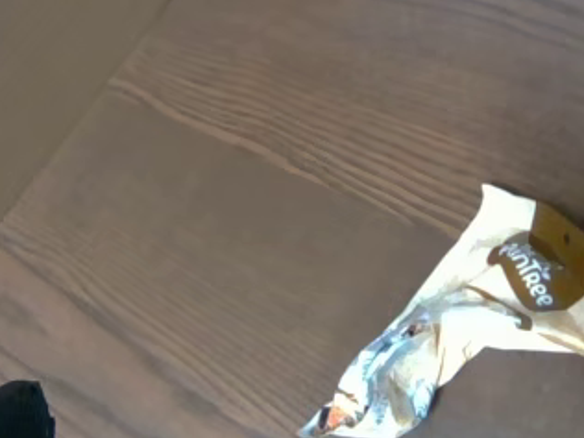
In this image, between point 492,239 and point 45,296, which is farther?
point 45,296

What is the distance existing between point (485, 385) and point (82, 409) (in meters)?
0.312

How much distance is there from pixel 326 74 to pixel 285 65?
0.148 ft

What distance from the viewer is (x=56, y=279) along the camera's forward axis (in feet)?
1.823

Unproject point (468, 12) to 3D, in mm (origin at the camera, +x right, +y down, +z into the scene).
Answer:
(157, -183, 517)

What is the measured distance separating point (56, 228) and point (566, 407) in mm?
461

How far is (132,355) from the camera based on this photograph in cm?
49.4

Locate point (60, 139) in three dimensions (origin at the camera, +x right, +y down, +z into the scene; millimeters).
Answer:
(-234, -81, 625)

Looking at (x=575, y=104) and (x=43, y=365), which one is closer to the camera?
(x=575, y=104)

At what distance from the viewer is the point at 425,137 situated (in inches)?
18.91

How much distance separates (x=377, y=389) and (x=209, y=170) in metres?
0.269

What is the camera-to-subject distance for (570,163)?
0.429 meters

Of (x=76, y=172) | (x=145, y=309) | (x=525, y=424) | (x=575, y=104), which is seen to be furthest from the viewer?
(x=76, y=172)

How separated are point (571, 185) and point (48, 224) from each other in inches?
18.31

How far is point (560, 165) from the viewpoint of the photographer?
0.430 meters

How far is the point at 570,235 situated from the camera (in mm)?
366

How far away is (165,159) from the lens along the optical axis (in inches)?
22.43

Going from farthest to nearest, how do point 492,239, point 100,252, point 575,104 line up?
point 100,252 > point 575,104 > point 492,239

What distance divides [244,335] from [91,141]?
0.278 meters

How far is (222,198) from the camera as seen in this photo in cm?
52.8

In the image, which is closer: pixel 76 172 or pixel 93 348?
pixel 93 348

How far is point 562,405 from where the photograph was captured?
1.205 feet

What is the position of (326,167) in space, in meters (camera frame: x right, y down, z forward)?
(0.030, -0.044, 0.503)
